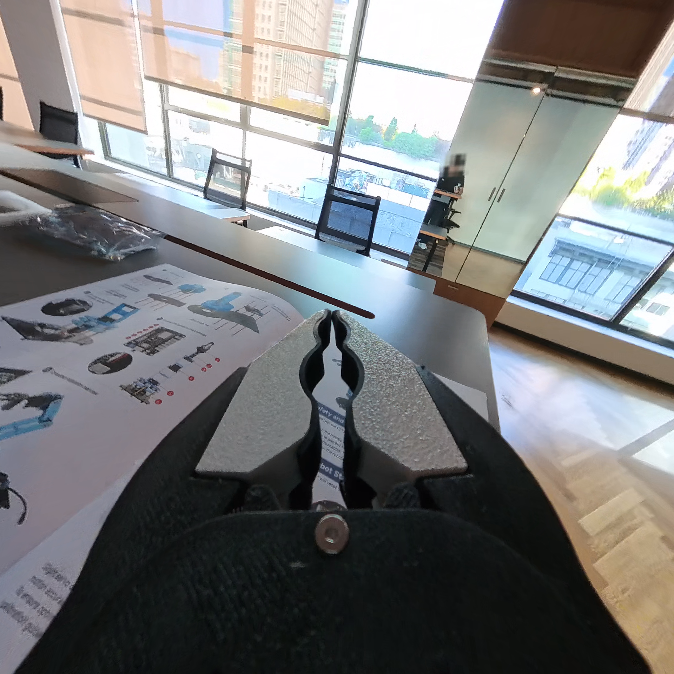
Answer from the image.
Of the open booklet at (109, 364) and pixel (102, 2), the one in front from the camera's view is the open booklet at (109, 364).
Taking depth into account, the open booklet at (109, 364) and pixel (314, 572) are 0.7 ft apart.
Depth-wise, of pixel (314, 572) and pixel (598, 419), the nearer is pixel (314, 572).
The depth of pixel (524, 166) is 7.0 ft.
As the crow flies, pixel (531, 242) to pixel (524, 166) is 1.9 ft.
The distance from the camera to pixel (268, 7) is 9.2 ft.
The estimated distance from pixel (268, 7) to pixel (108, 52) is 7.1 ft.
